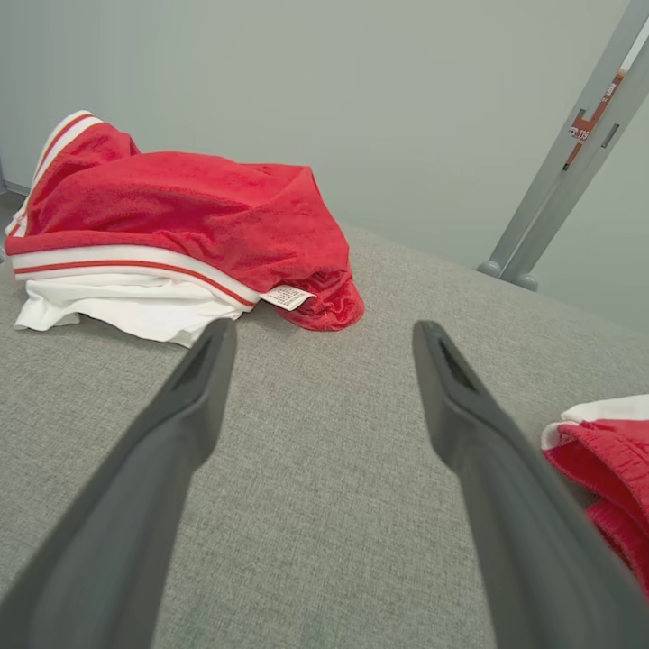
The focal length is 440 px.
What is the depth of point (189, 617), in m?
0.175
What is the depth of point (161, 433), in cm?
7.5
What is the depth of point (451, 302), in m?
0.380
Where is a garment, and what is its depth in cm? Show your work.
Position in the image: (160, 237)
Edges: (15, 215), (348, 252)
Size in the image = √((348 - 15)² + (252 - 215)²) = 335 px
Physical size ≈ 22.8 cm
Depth = focal length × physical size / size in the image = 440 × 22.8 / 335 = 29.9 cm
